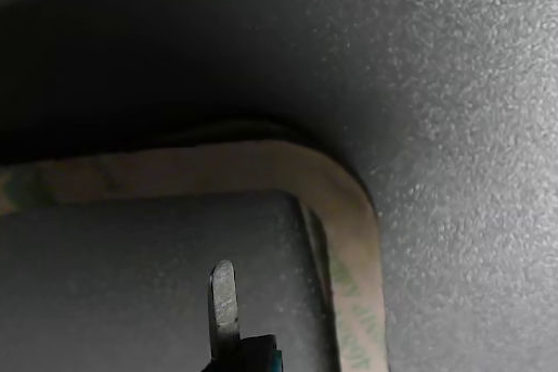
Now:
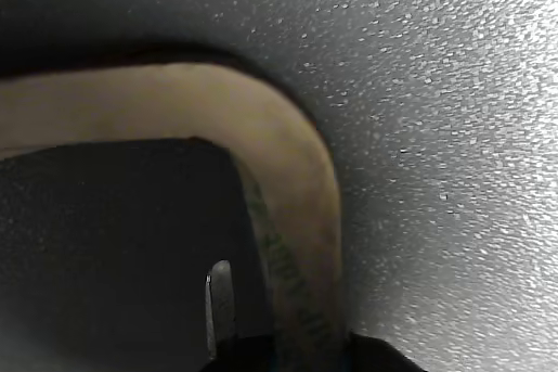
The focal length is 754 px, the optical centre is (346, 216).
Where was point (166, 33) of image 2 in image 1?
[247, 100]
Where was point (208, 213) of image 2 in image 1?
[276, 231]
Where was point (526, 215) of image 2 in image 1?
[510, 234]
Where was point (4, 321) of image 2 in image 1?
[109, 312]
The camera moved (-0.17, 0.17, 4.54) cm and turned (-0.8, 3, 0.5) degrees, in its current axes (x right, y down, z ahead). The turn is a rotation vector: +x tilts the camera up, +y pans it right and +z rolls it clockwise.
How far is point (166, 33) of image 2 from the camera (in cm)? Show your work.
Match in image 1: (247, 100)
Lens distortion: too large to triangulate
Depth by eye ≈ 10.7 cm
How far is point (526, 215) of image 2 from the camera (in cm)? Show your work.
Match in image 1: (510, 234)
Lens distortion: small
Corrected for the turn = (510, 234) rotated by (0.8, -3, -0.5) degrees = (469, 222)
Shift in x = 469 − 526 = -57 px
Pixels from centre = 469 − 346 = 123 px
Depth = (focal length × move right − pixels from centre × move ahead) / shift = (754 × (-0.17) − 123 × 4.54) / (-57) = (-128.18 − 558.42) / (-57) = -686.6 / (-57) = 12.0 cm
